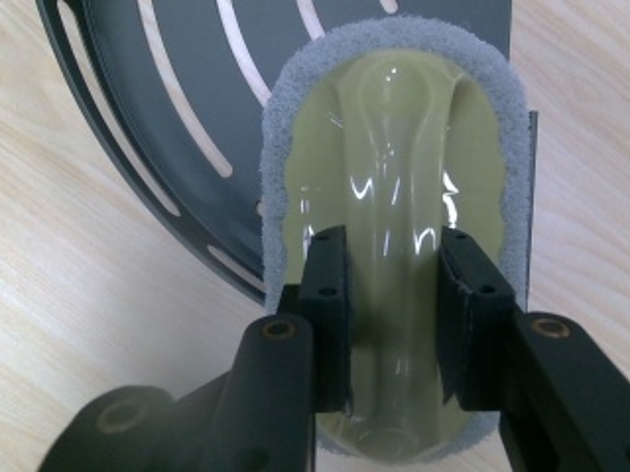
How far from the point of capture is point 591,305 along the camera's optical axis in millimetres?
230

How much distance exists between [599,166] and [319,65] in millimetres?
189

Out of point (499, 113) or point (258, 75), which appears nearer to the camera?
point (499, 113)

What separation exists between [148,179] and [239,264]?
6.5cm

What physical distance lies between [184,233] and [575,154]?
0.21 m

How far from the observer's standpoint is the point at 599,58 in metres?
0.21

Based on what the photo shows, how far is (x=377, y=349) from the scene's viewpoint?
0.09 meters

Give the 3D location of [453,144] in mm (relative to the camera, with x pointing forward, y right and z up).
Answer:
(109, 36, 24)

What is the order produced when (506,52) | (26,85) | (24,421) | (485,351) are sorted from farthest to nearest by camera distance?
(24,421)
(26,85)
(506,52)
(485,351)

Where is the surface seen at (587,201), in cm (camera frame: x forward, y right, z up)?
(22.3, 15.0, 1.9)

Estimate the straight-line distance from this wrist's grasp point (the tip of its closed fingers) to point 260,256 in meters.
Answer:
0.14

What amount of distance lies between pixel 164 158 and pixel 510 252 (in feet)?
0.62

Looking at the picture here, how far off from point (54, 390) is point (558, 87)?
0.33m

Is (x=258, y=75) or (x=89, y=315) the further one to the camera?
(x=89, y=315)

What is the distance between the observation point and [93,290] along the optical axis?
248mm

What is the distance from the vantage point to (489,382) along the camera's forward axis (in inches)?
3.03

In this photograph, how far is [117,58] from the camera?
23.0cm

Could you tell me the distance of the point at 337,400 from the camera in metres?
0.08

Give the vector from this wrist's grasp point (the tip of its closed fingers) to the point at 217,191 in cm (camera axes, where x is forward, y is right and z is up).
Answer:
(12.4, -7.0, 3.0)

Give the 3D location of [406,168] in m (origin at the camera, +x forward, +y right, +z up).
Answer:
(0.089, 0.020, 0.014)

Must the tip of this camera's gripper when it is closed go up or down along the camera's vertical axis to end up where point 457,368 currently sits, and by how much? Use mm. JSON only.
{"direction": "down", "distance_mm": 19}

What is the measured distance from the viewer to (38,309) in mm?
252

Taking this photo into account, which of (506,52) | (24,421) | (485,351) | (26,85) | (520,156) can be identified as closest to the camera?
(485,351)

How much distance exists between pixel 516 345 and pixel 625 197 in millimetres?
208

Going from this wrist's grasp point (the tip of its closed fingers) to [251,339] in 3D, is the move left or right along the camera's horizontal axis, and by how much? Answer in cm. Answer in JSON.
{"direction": "left", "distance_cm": 2.8}

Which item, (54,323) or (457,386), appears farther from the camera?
(54,323)

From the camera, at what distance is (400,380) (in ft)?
0.30
